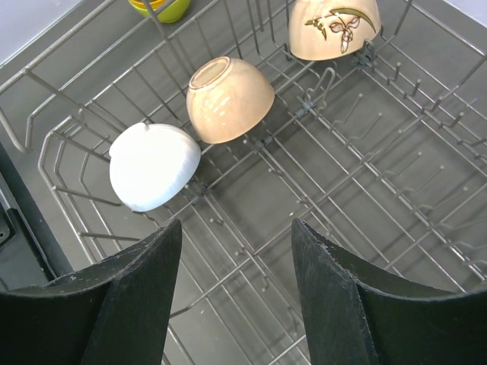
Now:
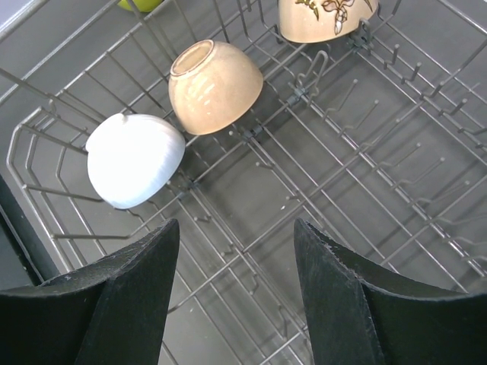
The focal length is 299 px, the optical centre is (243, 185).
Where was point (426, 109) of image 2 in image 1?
[427, 122]
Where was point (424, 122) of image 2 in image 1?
[425, 135]
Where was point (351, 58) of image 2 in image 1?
[356, 75]
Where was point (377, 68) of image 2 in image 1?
[381, 84]
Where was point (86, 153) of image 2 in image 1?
[107, 160]
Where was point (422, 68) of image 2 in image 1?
[422, 84]
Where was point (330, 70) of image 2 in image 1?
[337, 85]
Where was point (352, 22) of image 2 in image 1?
[357, 42]
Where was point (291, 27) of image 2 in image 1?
[301, 46]
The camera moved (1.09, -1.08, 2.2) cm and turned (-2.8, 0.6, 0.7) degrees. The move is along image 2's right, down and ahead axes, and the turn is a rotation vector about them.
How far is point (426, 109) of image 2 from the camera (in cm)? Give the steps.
Match in image 1: (427, 122)
Lens distortion: small
Without the rotation = (427, 122) rotated by (2.8, -0.6, -0.7) degrees = (424, 105)
Parallax in y = 105 − 109 = -4 px, too small to triangulate
Depth by eye ≈ 38.3 cm
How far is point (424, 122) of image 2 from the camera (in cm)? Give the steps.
Match in image 1: (425, 135)
Lens distortion: small
Without the rotation = (425, 135) rotated by (2.8, -0.6, -0.7) degrees = (422, 118)
Parallax in y = 118 − 122 = -4 px, too small to triangulate
Depth by eye ≈ 38.0 cm
